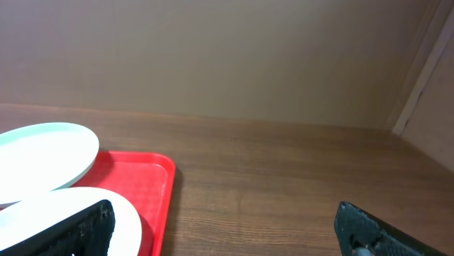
A person stands in front of the camera, facing it. Which of their hands, left or right, is nearer to the red tray located at (135, 173)?
right
With sorted(objs, key=lambda o: o.x), would the red tray located at (135, 173) appear before or after a detection at the image's centre column?
before
